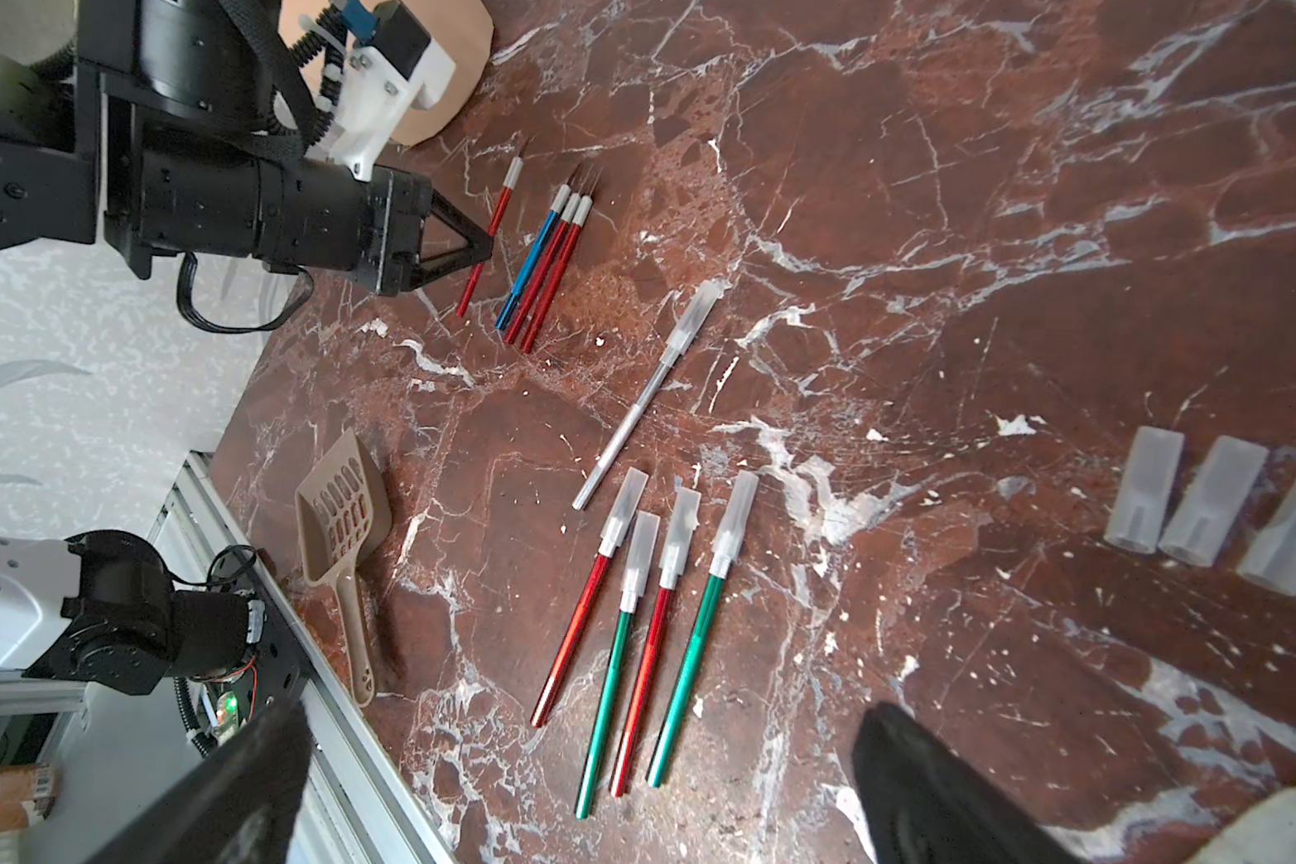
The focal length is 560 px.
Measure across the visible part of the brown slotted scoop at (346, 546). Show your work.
Physical span: about 19.5 cm
Edge pixels: (337, 443), (362, 707)
Span in pixels = sqrt((362 - 337)^2 + (707 - 443)^2) = 265 px
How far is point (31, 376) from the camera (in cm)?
59.4
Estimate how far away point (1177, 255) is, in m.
0.21
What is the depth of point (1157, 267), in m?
0.21
